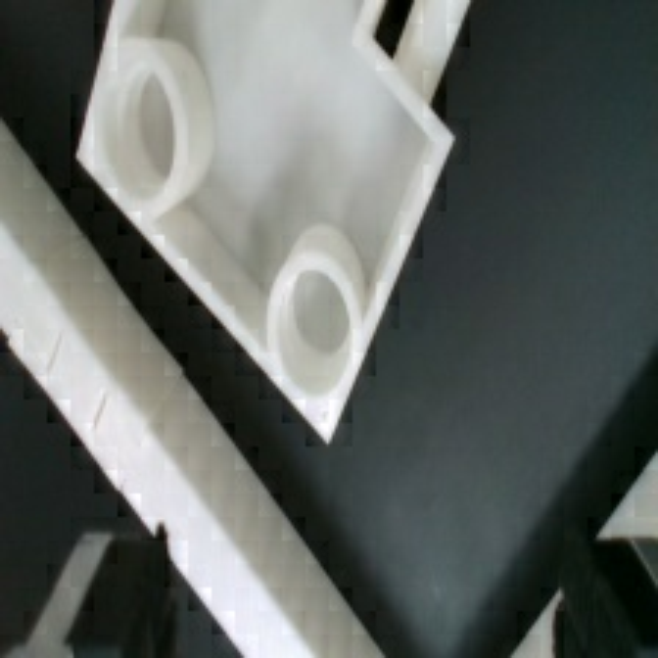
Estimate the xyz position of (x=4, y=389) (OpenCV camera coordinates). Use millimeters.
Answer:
(-148, 17, 208)

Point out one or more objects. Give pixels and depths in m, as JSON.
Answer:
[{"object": "rail", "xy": [118, 412], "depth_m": 0.171}, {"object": "flat white slab", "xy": [280, 177], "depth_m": 0.175}]

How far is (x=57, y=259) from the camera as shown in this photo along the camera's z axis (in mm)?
175

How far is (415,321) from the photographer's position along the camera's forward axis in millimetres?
180

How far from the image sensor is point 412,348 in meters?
0.182

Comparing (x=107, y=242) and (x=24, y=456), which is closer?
(x=107, y=242)

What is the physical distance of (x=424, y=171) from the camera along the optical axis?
14.2cm

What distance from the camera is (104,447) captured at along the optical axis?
17.3 cm

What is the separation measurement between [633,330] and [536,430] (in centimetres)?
3.9

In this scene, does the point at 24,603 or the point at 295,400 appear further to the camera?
the point at 24,603

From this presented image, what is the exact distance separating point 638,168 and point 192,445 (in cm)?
17.1

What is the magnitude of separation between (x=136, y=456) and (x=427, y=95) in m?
0.126

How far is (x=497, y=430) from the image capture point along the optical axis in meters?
0.183

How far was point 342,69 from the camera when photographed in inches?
6.51

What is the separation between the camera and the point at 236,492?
185 mm

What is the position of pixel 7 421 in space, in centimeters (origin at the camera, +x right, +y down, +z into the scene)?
(-14.8, 2.5, 21.1)

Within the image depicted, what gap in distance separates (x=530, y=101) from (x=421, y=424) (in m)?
0.078
